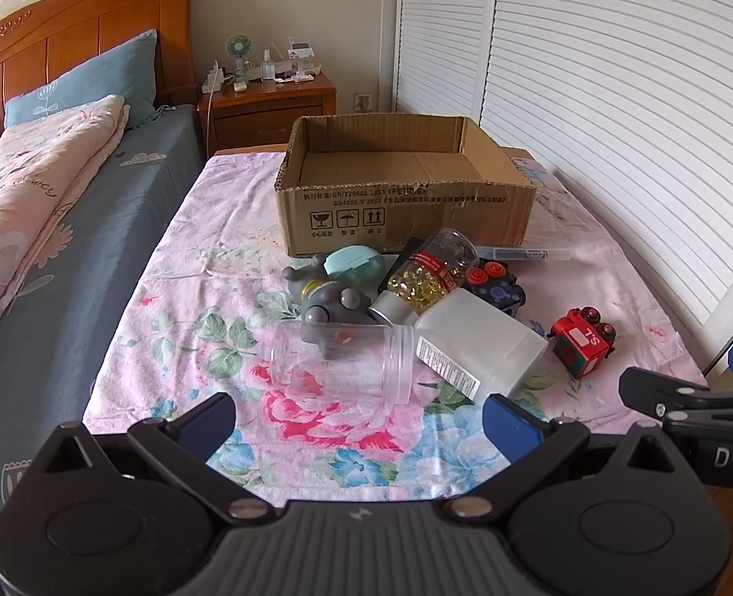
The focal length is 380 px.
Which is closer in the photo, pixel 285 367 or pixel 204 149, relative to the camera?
pixel 285 367

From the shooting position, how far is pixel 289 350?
0.292m

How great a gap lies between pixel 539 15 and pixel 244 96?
937mm

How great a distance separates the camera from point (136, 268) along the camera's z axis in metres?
0.567

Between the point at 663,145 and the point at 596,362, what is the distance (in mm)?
412

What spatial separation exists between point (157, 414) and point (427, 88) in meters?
1.347

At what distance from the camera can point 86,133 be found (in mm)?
738

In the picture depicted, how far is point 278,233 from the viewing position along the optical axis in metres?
0.406

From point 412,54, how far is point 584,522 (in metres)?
1.563

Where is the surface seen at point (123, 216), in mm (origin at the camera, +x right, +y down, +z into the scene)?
(-466, -160, 609)

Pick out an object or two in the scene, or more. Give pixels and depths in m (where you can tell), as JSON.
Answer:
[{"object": "clear empty jar", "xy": [343, 366]}, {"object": "floral cloth", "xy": [312, 423], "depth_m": 0.247}, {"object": "bed", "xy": [58, 218], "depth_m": 0.596}, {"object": "teal case", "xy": [354, 265], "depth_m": 0.334}, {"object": "grey toy", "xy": [328, 300], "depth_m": 0.278}, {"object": "red toy train", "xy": [583, 341], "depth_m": 0.264}]

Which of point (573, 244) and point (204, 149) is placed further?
point (204, 149)

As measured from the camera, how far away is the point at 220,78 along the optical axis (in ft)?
3.826

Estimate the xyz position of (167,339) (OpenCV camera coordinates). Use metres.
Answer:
(-0.172, 0.035, 0.295)

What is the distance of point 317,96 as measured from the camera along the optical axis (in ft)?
3.778

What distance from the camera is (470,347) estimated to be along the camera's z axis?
24.4cm

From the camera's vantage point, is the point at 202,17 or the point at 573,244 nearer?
the point at 573,244

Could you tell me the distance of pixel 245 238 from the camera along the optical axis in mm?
395
